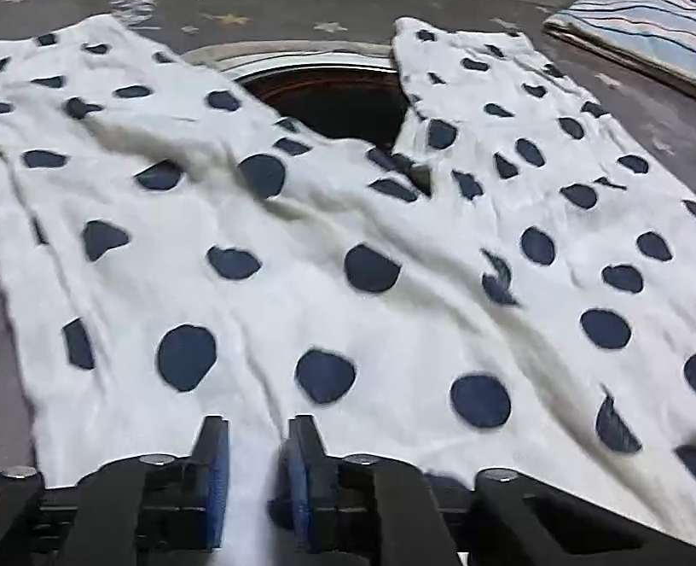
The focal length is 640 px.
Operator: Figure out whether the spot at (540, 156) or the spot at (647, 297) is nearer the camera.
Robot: The spot at (647, 297).
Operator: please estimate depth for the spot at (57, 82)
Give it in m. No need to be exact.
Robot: ~0.31 meters.
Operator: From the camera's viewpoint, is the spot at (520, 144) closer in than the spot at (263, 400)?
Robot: No.
